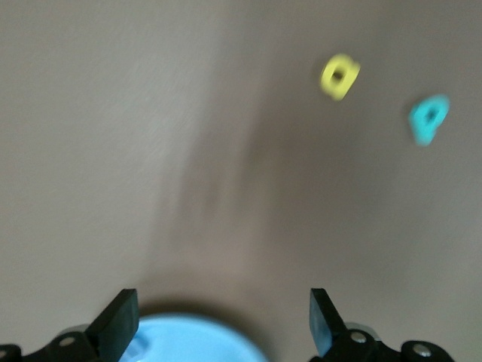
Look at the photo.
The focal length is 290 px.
**Question:** What length does the teal letter @ x=429, y=118 have?
**Answer:** It's about 3.9cm long.

**Question:** The teal letter @ x=429, y=118 — how wide is it in reality?
**Answer:** 2.7cm wide.

**Question:** how far away is the yellow letter @ x=340, y=76 from the teal letter @ x=429, y=118
**Answer:** They're about 8.5cm apart.

